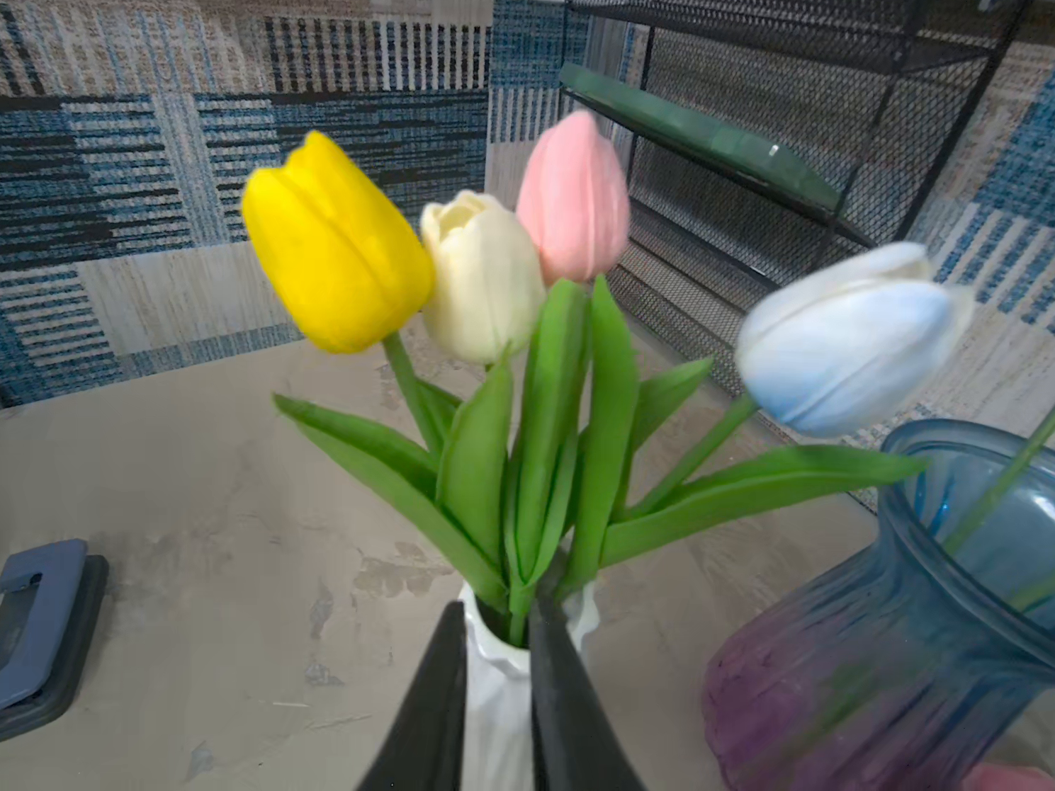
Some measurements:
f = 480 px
Pushing the white tulip @ (850,338) in a straight line until it touches the small pink tulip @ (572,199): which way does the white tulip @ (850,338) travel in the camera's view, left or right?

left

For a person facing the camera, which one is on their right, the small pink tulip @ (572,199) or the white tulip @ (850,338)?

the small pink tulip

